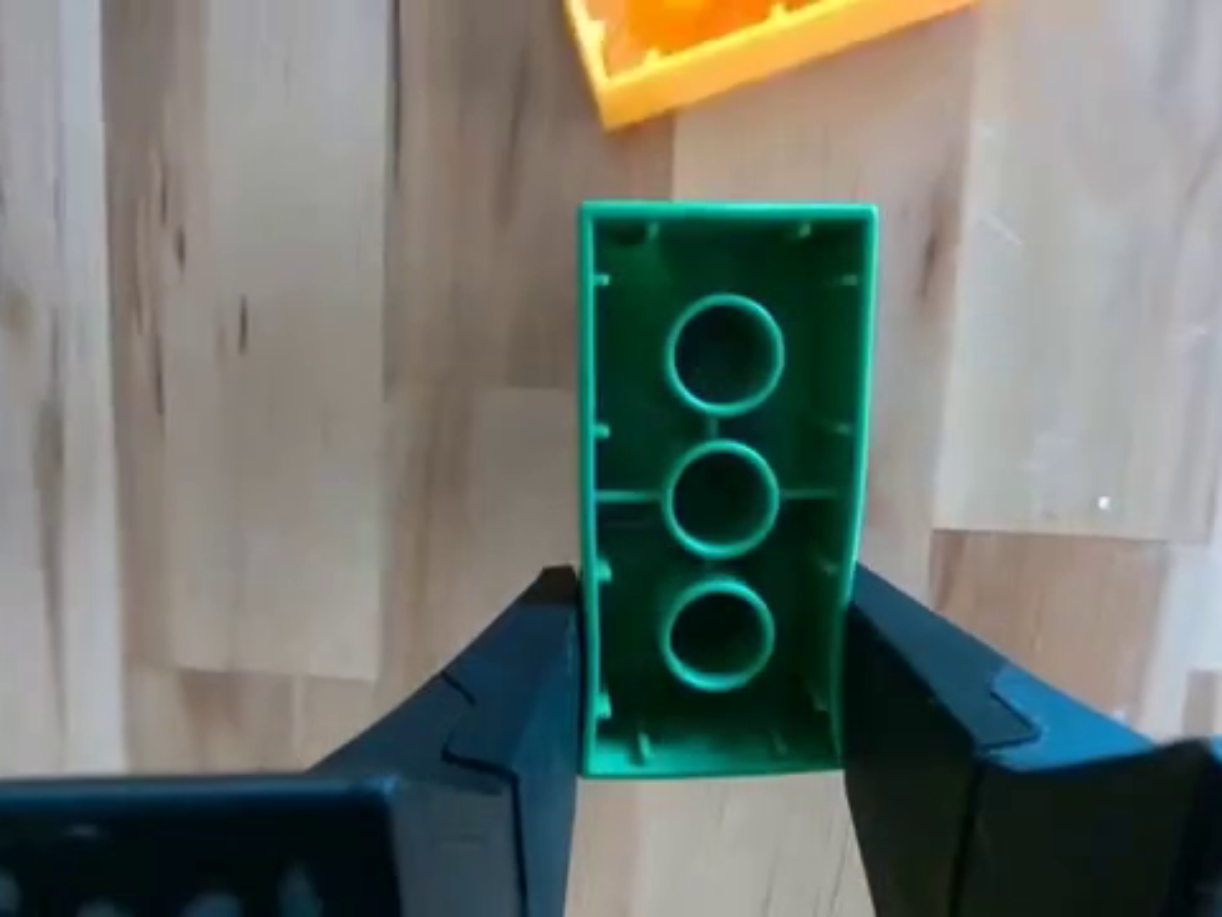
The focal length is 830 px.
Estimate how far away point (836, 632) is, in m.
0.090
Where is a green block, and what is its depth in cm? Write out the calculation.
Pixel: (724, 284)
Opposite edges: (728, 205), (728, 773)
Size in the image = 773 - 205 = 568 px
Real size ~ 6.2 cm
Distance from the camera = focal length * real size / size in the image = 830 * 6.2 / 568 = 9.1 cm
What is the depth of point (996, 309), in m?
0.126
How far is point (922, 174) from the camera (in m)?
0.123
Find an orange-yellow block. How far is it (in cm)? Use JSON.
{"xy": [668, 49], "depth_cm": 10.9}
